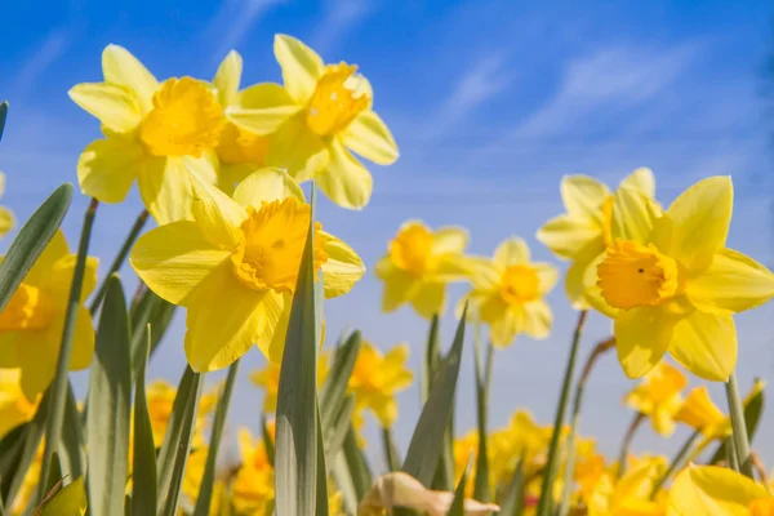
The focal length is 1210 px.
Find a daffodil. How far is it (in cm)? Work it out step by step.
Pixel: (239, 267)
Edge pixels: (174, 303), (316, 223)
Apparent size = sqrt((316 - 174)^2 + (303 - 223)^2) = 163 px
Real size ≈ 6.8 cm
Distance from the camera = focal length * real size / apparent size = 1210 * 6.8 / 163 = 50.5 cm
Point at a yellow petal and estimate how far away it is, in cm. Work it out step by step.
Pixel: (223, 320)
Edge pixels: (199, 372), (240, 284)
Apparent size = sqrt((240 - 199)^2 + (372 - 284)^2) = 97 px
Real size ≈ 4.0 cm
Distance from the camera = focal length * real size / apparent size = 1210 * 4.0 / 97 = 49.9 cm
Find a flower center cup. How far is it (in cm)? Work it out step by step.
Pixel: (275, 245)
Edge pixels: (248, 287), (303, 203)
Apparent size = sqrt((303 - 248)^2 + (287 - 203)^2) = 100 px
Real size ≈ 4.2 cm
Distance from the camera = focal length * real size / apparent size = 1210 * 4.2 / 100 = 50.8 cm
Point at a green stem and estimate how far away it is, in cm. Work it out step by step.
Pixel: (63, 354)
Edge pixels: (40, 498), (92, 199)
Apparent size = sqrt((92 - 40)^2 + (498 - 199)^2) = 303 px
Real size ≈ 13.7 cm
Distance from the camera = focal length * real size / apparent size = 1210 * 13.7 / 303 = 54.7 cm
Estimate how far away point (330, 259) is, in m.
0.518
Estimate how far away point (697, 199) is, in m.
0.589
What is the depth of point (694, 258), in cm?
59.3
